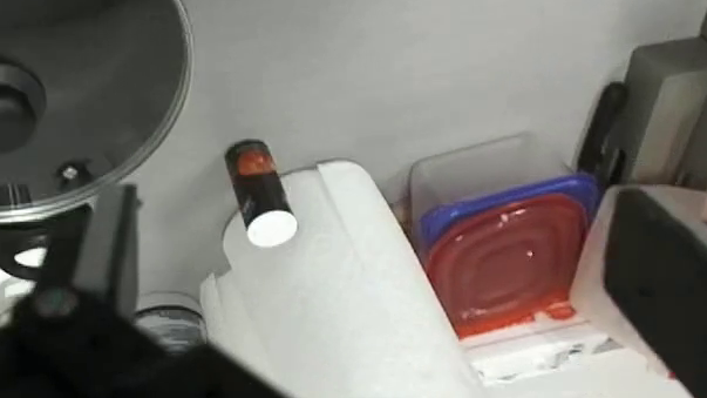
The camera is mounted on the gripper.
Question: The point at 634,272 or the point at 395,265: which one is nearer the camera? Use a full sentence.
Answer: In the comparison between the point at 634,272 and the point at 395,265, the closer to the camera is the point at 634,272.

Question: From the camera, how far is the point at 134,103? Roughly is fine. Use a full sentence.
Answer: From the lens, the point at 134,103 is about 24 inches away.

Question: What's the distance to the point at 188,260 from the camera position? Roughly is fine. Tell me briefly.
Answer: The depth of the point at 188,260 is 33 inches.

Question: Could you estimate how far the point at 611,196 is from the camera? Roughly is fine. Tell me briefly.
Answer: The point at 611,196 sits 34 inches from the camera.

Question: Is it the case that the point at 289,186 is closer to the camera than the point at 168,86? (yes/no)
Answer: no

